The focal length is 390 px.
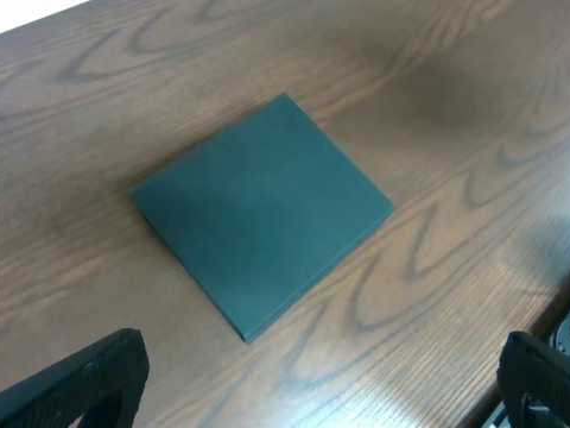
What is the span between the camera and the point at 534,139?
1.847ft

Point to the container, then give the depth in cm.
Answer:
(260,208), 38.8 cm

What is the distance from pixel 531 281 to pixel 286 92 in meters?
0.418

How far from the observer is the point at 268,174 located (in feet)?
1.321

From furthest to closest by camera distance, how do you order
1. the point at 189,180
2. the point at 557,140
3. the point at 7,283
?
the point at 557,140
the point at 7,283
the point at 189,180

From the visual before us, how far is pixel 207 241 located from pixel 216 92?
0.252 m

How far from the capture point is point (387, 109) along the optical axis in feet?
1.815

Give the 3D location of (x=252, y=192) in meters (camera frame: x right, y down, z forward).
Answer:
(-0.032, -0.022, 0.394)

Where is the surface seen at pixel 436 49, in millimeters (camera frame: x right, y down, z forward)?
(248, -269, 609)

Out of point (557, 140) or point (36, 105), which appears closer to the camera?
point (36, 105)

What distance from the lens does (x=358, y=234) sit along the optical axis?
15.28 inches

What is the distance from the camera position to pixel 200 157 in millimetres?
403

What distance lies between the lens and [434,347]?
0.435 m

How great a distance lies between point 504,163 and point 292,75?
13.21 inches

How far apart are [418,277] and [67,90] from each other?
50.1 centimetres

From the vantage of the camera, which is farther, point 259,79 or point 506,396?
point 259,79

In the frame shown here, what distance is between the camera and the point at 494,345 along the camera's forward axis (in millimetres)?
442

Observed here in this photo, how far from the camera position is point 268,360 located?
41.5 centimetres
